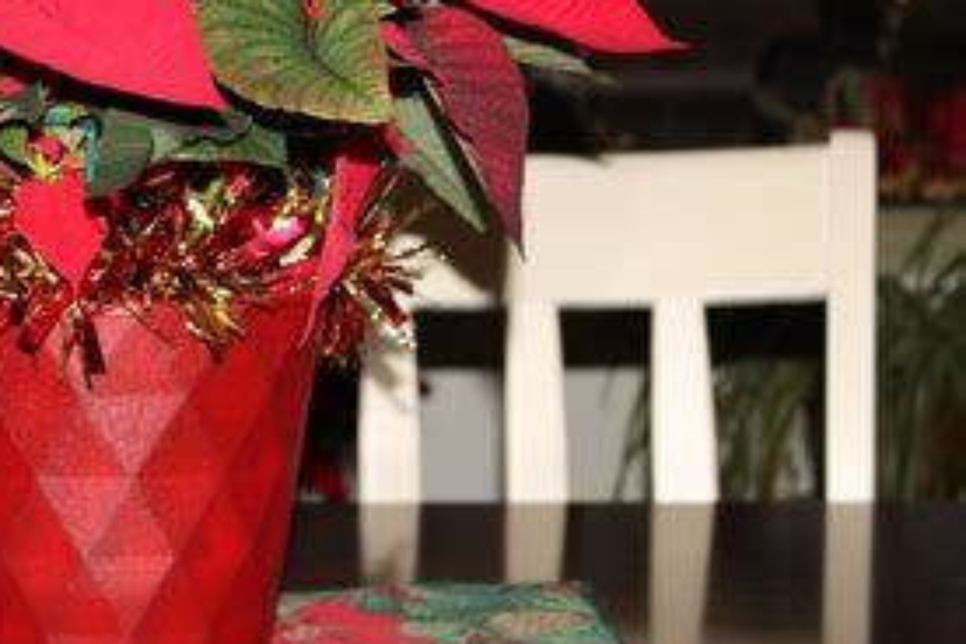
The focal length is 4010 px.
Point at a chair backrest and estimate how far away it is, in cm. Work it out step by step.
Location: (663, 274)
Endpoints: (362, 411), (873, 225)
Span in the image = sqrt((873 - 362)^2 + (411 - 225)^2) = 544 px
Real span: about 31.6 cm
Depth = focal length * real span / span in the image = 4010 * 31.6 / 544 = 232.9 cm
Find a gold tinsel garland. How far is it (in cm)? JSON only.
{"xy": [134, 260], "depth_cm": 159.1}
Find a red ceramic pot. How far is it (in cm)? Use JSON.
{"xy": [110, 502], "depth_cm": 163.9}
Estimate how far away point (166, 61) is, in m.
1.51
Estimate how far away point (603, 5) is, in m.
1.55
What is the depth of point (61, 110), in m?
1.57
